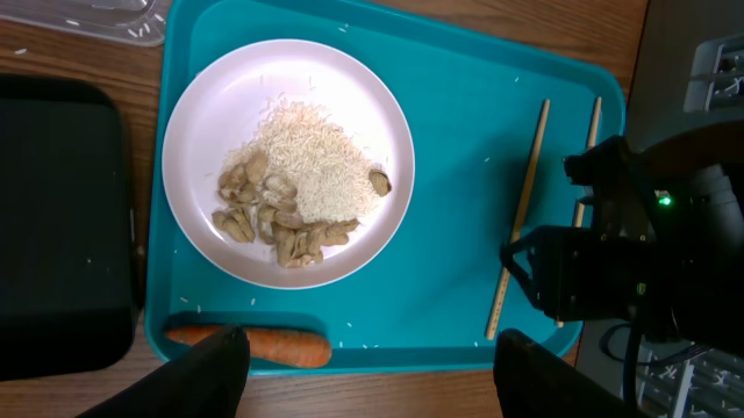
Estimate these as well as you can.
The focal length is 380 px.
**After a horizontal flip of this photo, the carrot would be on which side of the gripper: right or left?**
Right.

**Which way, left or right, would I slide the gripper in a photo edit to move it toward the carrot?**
Left.

